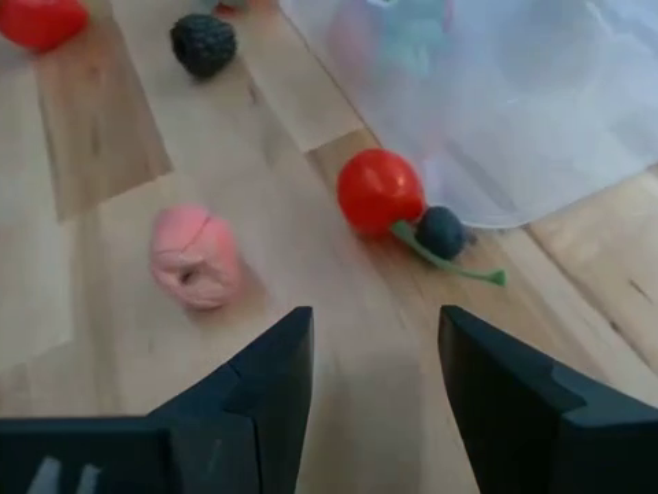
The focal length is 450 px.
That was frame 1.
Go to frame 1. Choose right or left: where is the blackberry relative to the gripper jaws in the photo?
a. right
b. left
b
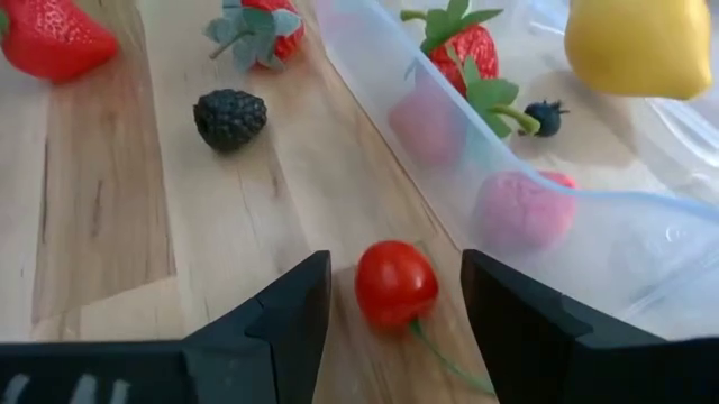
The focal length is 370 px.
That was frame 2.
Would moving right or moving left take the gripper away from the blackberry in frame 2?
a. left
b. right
b
